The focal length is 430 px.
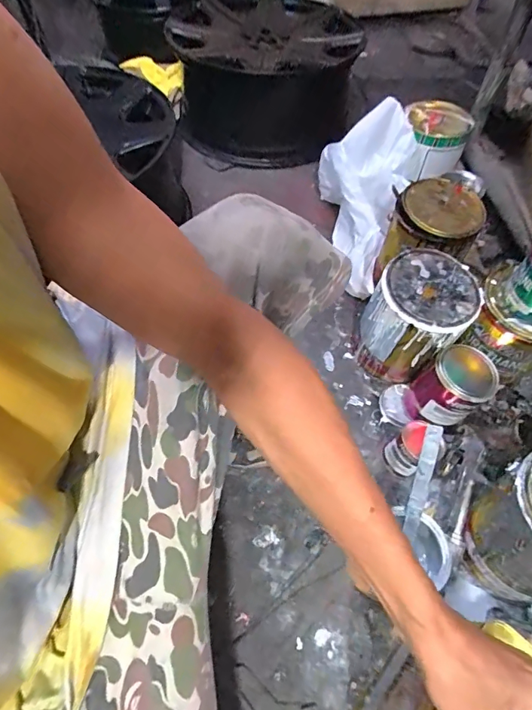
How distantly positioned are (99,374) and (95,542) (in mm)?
143

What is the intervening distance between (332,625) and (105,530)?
0.426 m

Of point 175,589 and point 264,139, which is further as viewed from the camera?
point 264,139

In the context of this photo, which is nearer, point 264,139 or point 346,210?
point 346,210

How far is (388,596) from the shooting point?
30.7 centimetres

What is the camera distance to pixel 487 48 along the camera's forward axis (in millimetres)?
1736

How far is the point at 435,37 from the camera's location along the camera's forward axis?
76.61 inches

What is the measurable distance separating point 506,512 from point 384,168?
723 mm

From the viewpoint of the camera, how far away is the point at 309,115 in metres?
1.088

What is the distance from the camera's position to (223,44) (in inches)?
44.64

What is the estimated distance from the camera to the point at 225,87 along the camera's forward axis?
3.788 ft

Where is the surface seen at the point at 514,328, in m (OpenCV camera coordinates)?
(0.406, -0.044, 0.702)

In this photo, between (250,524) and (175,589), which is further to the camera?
(250,524)

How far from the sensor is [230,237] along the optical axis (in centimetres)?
38.5

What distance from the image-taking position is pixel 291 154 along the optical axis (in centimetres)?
119.0

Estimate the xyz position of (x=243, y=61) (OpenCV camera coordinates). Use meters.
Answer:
(-0.056, -0.743, 1.089)

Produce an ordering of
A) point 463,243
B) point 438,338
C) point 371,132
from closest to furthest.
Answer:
point 438,338 < point 463,243 < point 371,132

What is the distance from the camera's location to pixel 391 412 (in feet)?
2.719

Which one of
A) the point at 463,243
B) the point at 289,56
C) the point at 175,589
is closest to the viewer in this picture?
the point at 175,589

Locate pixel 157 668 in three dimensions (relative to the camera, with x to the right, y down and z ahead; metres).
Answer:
(-0.084, 0.244, 0.334)

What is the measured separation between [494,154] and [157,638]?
1230 mm

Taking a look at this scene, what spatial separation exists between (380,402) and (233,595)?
43.1 cm

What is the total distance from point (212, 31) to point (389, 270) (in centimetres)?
92.5
